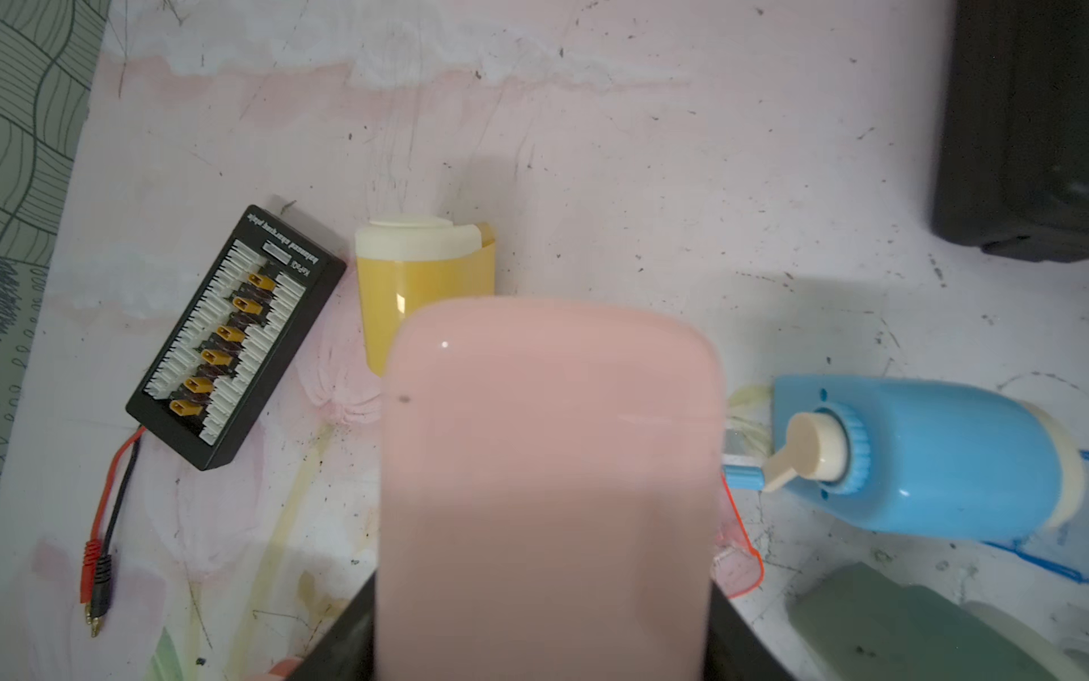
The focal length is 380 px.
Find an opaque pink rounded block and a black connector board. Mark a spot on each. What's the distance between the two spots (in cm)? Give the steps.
Opaque pink rounded block: at (553, 410), depth ≈ 5.3 cm
Black connector board: at (221, 362), depth ≈ 23.4 cm
Difference across the image ≈ 19.6 cm
Depth difference = 23.4 − 5.3 = 18.1 cm
Total distance = √(difference across the image² + depth difference²) = √(19.6² + 18.1²) = 26.7 cm
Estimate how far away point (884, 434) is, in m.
0.14
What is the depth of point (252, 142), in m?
0.27
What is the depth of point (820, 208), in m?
0.23
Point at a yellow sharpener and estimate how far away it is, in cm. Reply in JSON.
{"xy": [425, 261], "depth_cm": 15.0}
